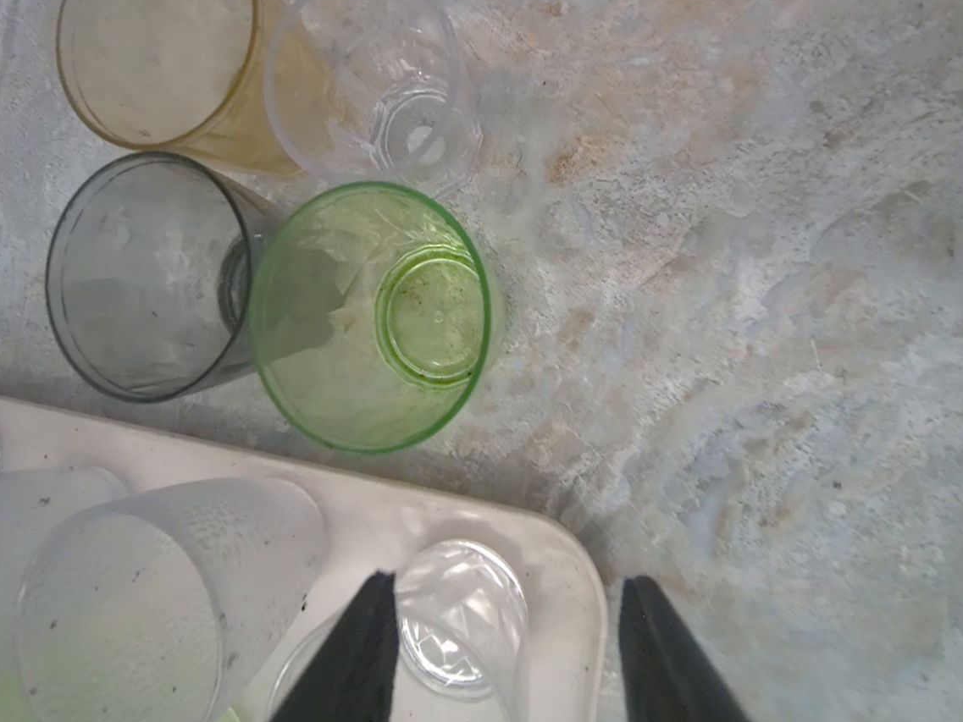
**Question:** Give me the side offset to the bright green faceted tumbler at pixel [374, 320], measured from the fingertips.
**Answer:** Looks like 2.2 in left.

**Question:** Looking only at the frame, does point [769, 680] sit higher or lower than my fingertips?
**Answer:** In the frame, point [769, 680] appears lower than the fingertips.

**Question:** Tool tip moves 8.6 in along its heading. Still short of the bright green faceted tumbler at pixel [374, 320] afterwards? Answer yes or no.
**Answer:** No.

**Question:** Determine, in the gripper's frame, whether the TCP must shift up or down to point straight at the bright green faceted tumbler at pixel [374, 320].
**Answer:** Move the gripper down.

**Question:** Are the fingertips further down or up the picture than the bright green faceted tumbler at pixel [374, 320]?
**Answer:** The fingertips are further down in the picture.

